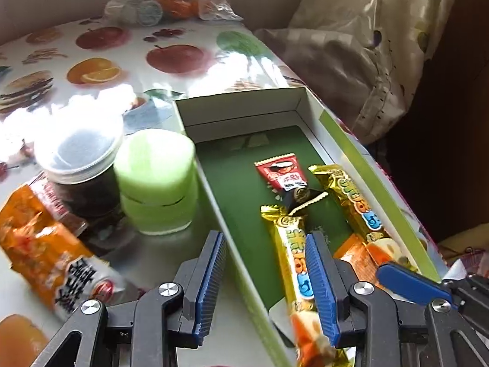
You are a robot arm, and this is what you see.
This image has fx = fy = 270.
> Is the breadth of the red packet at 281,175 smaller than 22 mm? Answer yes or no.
no
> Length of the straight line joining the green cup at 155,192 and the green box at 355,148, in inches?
7.2 in
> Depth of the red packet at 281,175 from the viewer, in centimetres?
23.0 cm
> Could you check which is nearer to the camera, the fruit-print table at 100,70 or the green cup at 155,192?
the green cup
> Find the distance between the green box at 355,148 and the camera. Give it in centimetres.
24.2 cm
